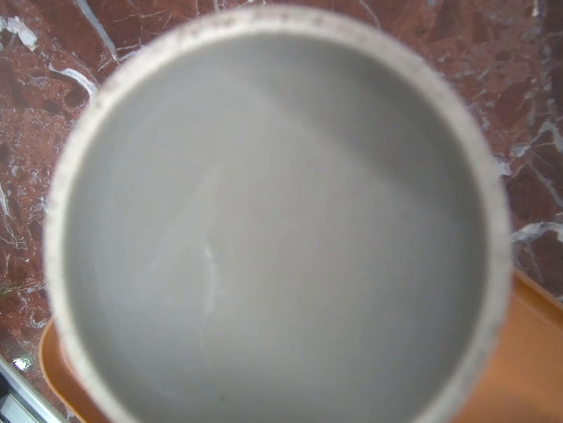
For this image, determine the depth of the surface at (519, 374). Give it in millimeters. The surface at (519, 374) lies at roughly 150 millimeters from the camera.
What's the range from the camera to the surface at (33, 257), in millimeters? The range from the camera to the surface at (33, 257) is 181 millimeters.
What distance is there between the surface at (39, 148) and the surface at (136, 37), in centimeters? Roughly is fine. The surface at (136, 37) lies at a distance from the surface at (39, 148) of about 11 centimeters.
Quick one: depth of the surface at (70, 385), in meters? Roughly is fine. The distance between the lens and the surface at (70, 385) is 0.18 meters.
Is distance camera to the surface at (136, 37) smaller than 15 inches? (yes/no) yes
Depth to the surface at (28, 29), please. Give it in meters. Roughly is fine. From where the picture was taken, the surface at (28, 29) is about 0.17 meters away.
